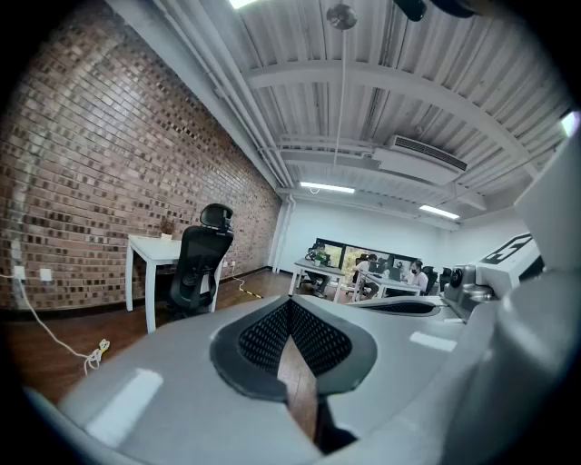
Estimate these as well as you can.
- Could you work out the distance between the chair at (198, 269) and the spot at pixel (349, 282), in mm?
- 3909 millimeters
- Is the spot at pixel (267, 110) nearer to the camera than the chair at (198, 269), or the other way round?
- The chair at (198, 269)
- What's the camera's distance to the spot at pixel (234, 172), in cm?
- 205.9 centimeters
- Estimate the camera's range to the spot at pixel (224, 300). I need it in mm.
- 1750 millimeters
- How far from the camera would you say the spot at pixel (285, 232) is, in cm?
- 411.4 centimeters
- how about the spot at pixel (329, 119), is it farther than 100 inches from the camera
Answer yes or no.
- No
